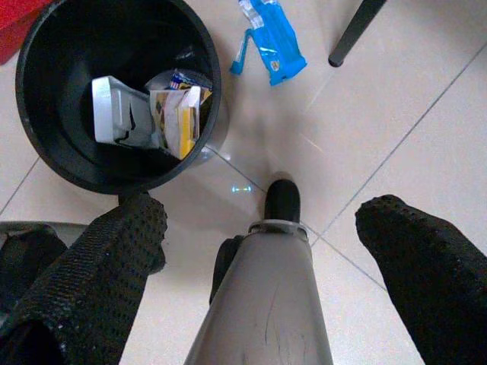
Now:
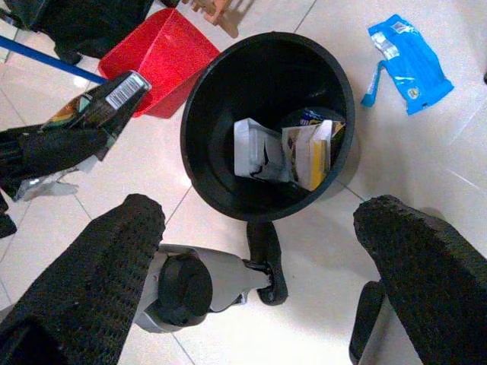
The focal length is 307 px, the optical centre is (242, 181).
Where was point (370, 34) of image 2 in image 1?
[239, 0]
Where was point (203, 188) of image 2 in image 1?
[54, 158]
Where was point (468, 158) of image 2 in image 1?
[316, 127]
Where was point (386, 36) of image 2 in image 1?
[253, 5]
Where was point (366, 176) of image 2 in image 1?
[234, 143]
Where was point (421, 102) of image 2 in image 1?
[282, 74]
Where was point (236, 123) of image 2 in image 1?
[94, 81]
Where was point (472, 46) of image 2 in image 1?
[321, 28]
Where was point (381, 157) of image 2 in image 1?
[248, 125]
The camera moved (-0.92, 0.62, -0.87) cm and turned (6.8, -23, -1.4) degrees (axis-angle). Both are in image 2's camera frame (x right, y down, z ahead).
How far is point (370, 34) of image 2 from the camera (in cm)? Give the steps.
In image 1: (239, 0)
Lens distortion: small
Without the rotation = (239, 0) rotated by (-6.8, 23, 1.4) degrees = (369, 36)
Parallax in y = 36 - 34 = 2 px, too small to triangulate
Depth ~ 56.7 cm
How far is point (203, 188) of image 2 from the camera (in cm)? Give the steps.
In image 1: (54, 158)
Lens distortion: small
Without the rotation = (54, 158) rotated by (-6.8, 23, 1.4) degrees = (197, 193)
Parallax in x = 197 - 203 = -6 px, too small to triangulate
Depth ~ 46.1 cm
